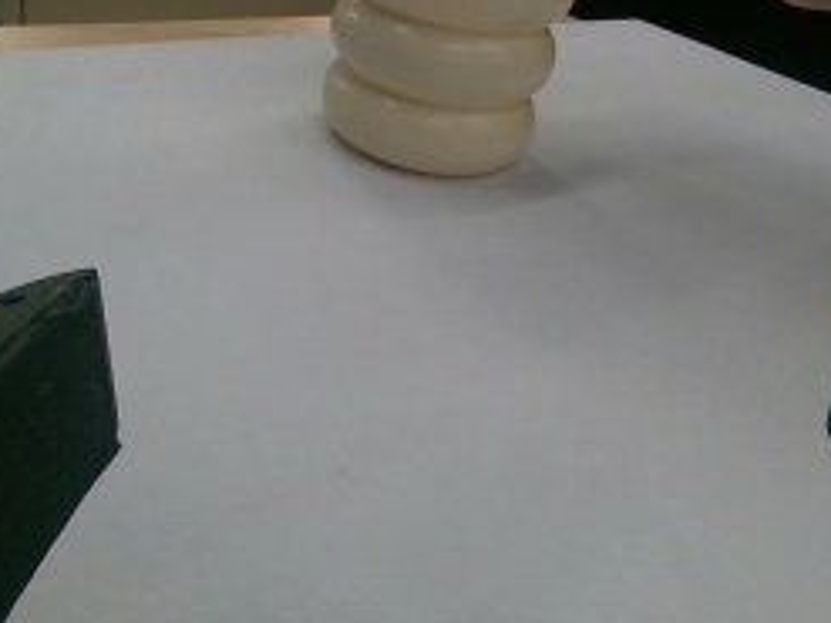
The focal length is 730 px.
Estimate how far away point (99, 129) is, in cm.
31.4
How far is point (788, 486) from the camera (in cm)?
20.4
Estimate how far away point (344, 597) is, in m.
0.153
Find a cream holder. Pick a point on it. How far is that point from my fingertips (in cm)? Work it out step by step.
Where the fingertips would meet: at (459, 296), depth ≈ 11.2 cm
Cream holder: at (449, 5), depth ≈ 28.8 cm
Ahead = object depth − fingertip depth = 28.8 − 11.2 = 17.6 cm
Right of the fingertips ≈ 1.2 cm
Down from the fingertips ≈ -11.2 cm
Distance = √(ahead² + right² + down²) = √(17.6² + 1.2² + (-11.2)²) = 20.9 cm
